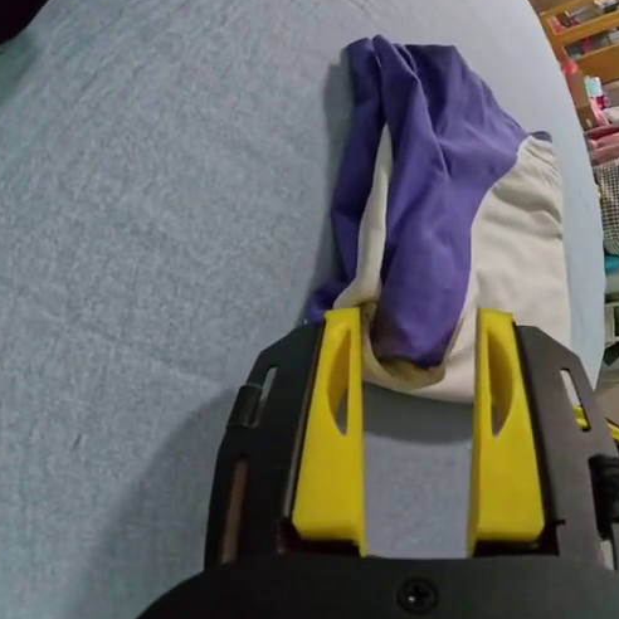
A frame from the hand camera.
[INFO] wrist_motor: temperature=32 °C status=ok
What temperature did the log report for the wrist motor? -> The log reported a wrist motor temperature of 32 °C.
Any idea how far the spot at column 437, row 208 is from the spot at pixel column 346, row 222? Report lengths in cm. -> 5.0
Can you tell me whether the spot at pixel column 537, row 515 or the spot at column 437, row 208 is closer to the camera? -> spot at pixel column 537, row 515
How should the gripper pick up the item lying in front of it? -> Pinch a raised fold gently
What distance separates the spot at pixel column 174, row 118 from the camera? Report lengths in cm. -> 15.0
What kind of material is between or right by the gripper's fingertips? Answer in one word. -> Fabric
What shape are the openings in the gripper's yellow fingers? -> Narrow, with a curved side
